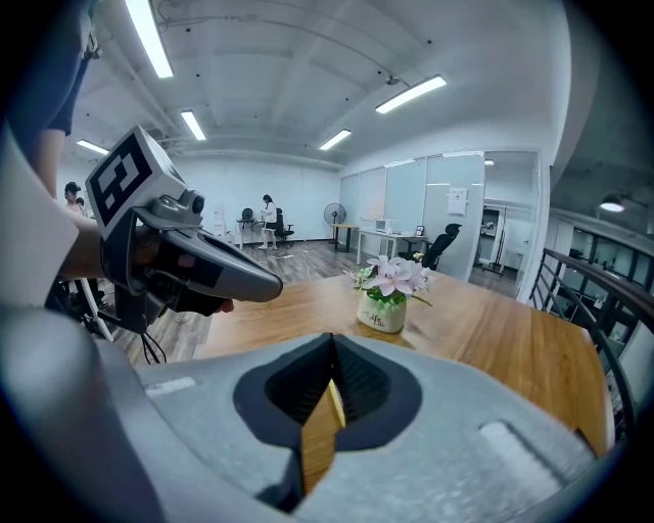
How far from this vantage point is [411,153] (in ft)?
9.444

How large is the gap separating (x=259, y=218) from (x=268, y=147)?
2217 mm

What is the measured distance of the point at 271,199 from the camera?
4.391 metres

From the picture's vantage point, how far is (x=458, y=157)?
2067 millimetres

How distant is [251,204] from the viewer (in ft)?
14.356

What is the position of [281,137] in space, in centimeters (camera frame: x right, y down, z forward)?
(-145.1, -361.8, 382.7)

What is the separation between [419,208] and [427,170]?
33.71 inches

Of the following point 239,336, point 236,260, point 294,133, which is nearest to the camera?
point 236,260

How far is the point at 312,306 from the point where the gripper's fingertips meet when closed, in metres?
0.367

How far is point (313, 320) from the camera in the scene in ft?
1.302

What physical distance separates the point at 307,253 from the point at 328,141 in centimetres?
302.2

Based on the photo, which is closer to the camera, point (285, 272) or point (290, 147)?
point (285, 272)

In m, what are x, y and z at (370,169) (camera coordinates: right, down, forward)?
(1.186, -2.588, 4.060)

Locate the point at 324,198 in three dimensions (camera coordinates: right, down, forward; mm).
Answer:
(-191, -2107, 5293)

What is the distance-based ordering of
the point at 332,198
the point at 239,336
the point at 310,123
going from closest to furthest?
the point at 239,336, the point at 310,123, the point at 332,198

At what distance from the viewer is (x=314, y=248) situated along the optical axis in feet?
15.399

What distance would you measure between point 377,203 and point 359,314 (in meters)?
4.138

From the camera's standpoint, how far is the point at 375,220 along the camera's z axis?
309.2 centimetres

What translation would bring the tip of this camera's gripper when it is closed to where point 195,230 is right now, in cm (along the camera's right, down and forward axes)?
(-12.4, -8.0, 1.5)

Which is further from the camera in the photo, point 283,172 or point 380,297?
point 283,172

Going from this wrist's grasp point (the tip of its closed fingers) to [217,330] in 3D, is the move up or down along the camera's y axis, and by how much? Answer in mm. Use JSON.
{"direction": "down", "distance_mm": 132}

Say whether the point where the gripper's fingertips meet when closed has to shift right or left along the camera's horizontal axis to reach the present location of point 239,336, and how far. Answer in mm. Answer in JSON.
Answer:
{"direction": "left", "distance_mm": 208}

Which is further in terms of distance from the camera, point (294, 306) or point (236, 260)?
point (294, 306)

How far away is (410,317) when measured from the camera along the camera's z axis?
40.3 cm

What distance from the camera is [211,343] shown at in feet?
0.895

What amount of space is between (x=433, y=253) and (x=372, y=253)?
2255 millimetres

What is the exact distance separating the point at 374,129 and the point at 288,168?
290.1 centimetres
